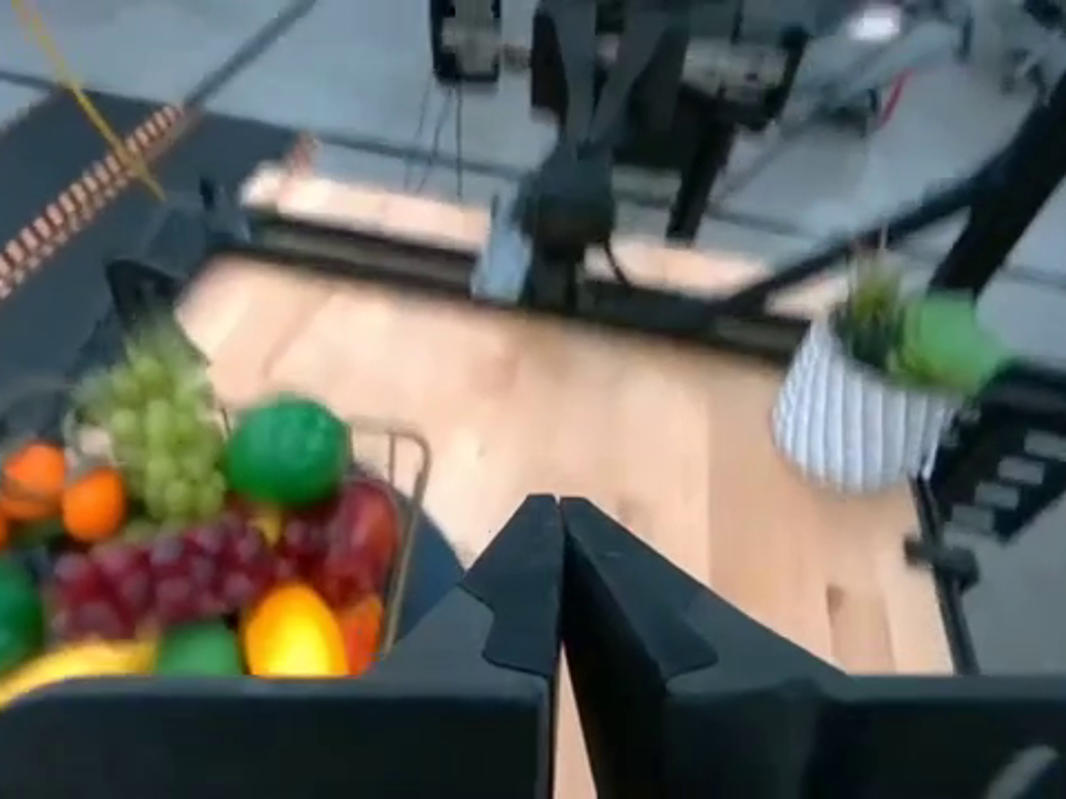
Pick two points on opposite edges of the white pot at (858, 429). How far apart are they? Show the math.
Real span ≈ 14.6 cm
Edges: (786, 378), (931, 465)
Apparent span = √((931 − 786)² + (465 − 378)²) = 169 px
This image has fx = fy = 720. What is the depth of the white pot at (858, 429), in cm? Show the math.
Distance = focal length × real span / apparent span = 720 × 14.6 / 169 = 62.2 cm
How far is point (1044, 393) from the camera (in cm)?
72.1
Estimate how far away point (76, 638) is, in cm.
37.2
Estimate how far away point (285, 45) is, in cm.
305.9
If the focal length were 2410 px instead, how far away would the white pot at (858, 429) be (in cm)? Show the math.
Distance = focal length × real span / apparent span = 2410 × 14.6 / 169 = 208.2 cm
